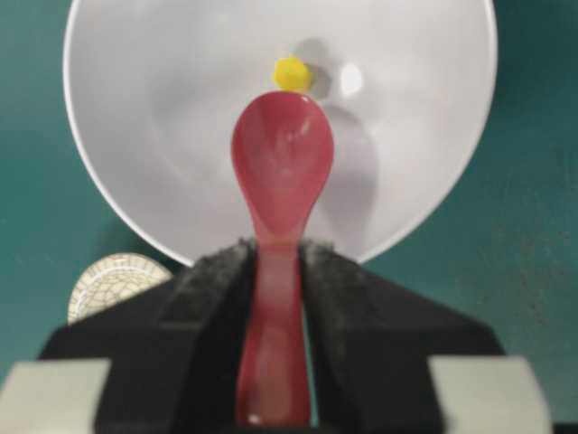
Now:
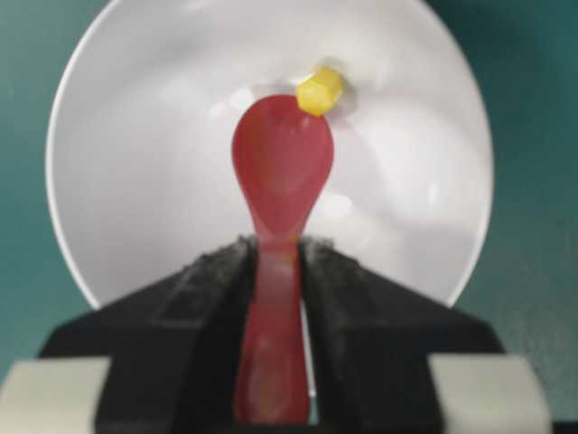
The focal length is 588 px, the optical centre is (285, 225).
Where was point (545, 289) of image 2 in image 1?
[559, 206]
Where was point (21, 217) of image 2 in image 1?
[36, 114]
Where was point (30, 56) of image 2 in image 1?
out of view
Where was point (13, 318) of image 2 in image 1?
[18, 218]
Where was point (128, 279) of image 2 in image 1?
[134, 152]
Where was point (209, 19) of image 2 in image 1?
out of view
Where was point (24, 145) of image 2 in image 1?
[46, 40]
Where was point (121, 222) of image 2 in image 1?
[133, 96]
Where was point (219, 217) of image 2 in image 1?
[230, 108]
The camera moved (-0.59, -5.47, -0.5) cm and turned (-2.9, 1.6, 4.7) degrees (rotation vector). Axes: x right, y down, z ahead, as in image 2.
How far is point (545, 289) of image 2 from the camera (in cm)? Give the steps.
In image 1: (559, 206)
Lens distortion: small
Corrected for the turn = (559, 206) rotated by (2.9, -1.6, -4.7) degrees = (537, 155)
Disparity in y = 155 - 289 = -134 px
Pixels from centre = 155 - 225 = -70 px
Depth = (focal length × move down - pixels from centre × move ahead) / disparity = (588 × (-5.47) - (-70) × (-0.5)) / (-134) = (-3216.36 - 35) / (-134) = -3251.36 / (-134) = 24.3 cm
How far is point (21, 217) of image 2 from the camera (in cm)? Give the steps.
In image 1: (36, 114)
Lens distortion: small
Corrected for the turn = (36, 114) rotated by (2.9, -1.6, -4.7) degrees = (4, 103)
Disparity in y = 103 - 217 = -114 px
Pixels from centre = 103 - 225 = -122 px
Depth = (focal length × move down - pixels from centre × move ahead) / disparity = (588 × (-5.47) - (-122) × (-0.5)) / (-114) = (-3216.36 - 61) / (-114) = -3277.36 / (-114) = 28.7 cm
